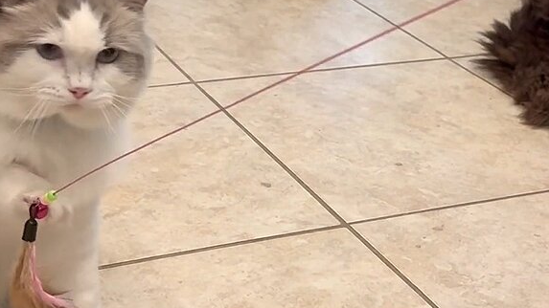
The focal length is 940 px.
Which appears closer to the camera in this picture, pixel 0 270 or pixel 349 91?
pixel 0 270

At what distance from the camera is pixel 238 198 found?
156cm

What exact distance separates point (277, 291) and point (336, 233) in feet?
0.63

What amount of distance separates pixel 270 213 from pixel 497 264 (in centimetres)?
36

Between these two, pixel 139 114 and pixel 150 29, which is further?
pixel 150 29

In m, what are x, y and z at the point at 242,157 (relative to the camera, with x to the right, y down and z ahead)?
(-0.06, 0.01, 1.69)

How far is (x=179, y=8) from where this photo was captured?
2422mm

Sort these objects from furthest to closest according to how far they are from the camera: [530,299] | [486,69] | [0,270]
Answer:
1. [486,69]
2. [530,299]
3. [0,270]

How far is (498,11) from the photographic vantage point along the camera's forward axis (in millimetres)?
2618

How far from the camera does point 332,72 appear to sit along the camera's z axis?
2110 millimetres

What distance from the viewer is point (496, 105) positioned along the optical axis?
80.0 inches

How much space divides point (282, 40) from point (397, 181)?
0.71 metres

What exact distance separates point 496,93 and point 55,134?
1.32 m

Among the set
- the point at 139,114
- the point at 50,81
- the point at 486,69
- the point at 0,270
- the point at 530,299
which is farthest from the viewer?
the point at 486,69

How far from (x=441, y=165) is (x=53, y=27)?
99 centimetres

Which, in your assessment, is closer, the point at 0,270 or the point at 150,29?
the point at 0,270

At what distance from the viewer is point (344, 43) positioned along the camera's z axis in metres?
2.31

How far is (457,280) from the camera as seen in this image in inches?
55.6

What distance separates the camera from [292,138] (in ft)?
5.85

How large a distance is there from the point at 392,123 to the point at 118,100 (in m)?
0.99

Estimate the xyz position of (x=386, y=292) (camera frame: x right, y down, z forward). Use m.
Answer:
(0.16, 0.20, 1.37)

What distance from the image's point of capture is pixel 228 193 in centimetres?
157

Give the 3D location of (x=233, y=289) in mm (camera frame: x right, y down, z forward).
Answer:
(-58, 189, 1334)
